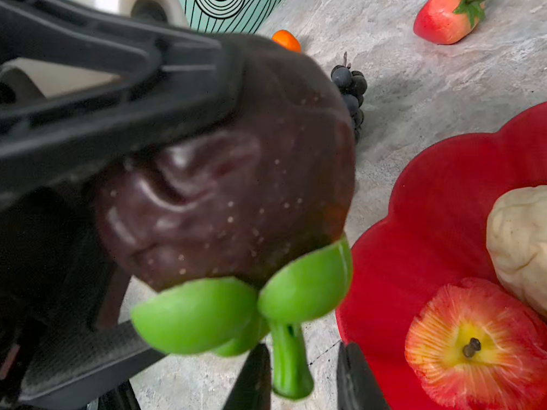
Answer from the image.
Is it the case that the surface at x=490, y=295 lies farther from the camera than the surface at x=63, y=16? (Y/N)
Y
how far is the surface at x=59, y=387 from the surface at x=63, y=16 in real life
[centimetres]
8.2 cm
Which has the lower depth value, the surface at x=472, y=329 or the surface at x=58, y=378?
the surface at x=58, y=378
